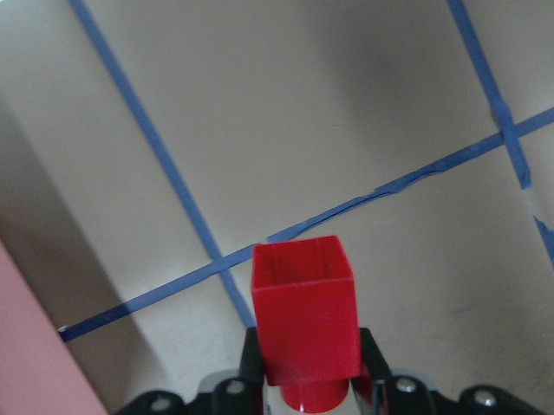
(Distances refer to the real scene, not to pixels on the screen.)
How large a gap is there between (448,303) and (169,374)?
22.8 centimetres

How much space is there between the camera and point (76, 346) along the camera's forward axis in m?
0.321

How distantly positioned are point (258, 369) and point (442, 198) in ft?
0.735

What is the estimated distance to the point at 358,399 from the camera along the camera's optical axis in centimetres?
14.4

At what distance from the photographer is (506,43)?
0.283 metres

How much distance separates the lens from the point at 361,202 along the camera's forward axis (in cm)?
30.0

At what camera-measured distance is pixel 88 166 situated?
0.979 feet

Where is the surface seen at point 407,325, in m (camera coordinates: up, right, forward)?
(-0.092, 0.102, 0.316)

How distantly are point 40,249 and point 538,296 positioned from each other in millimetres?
386

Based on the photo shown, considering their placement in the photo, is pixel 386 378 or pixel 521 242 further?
pixel 521 242

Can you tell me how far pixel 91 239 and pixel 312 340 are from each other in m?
0.239

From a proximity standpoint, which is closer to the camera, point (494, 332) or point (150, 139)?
point (150, 139)

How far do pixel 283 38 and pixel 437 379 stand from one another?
0.288 meters

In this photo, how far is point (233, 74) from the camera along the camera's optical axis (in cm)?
28.7

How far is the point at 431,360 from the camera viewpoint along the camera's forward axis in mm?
320

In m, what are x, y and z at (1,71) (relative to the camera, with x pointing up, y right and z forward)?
(0.098, -0.198, 0.288)

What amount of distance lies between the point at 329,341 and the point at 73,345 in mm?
273

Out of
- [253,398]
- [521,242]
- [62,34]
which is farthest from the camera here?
[521,242]

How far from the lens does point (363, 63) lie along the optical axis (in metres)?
0.286

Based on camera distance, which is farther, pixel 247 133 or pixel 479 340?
pixel 479 340

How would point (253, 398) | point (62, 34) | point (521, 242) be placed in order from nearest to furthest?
point (253, 398), point (62, 34), point (521, 242)

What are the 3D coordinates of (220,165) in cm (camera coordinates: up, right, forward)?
(3.1, -4.2, 29.8)

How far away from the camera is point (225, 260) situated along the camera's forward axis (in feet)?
1.012
